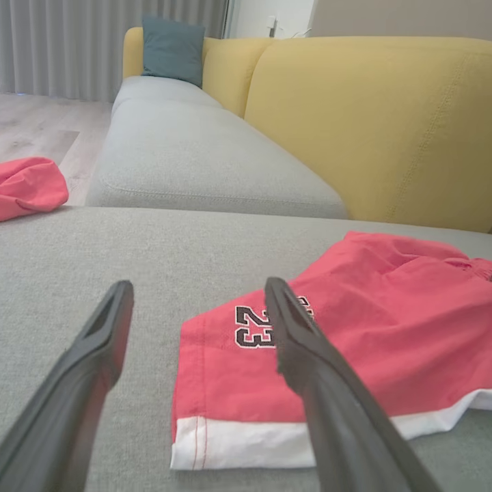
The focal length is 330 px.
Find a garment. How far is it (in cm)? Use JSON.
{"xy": [414, 308], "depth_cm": 27.6}
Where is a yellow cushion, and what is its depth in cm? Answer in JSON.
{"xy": [411, 115], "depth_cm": 62.4}
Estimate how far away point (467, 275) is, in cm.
28.4
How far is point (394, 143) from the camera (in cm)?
66.0
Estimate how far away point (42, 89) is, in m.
3.281
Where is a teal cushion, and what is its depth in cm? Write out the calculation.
Pixel: (171, 38)
Edge pixels: (143, 46), (201, 56)
Size in the image = sqrt((201 - 143)^2 + (56 - 46)^2) = 59 px
True size ≈ 43.4 cm
Depth = focal length * true size / size in the image = 330 * 43.4 / 59 = 242.7 cm
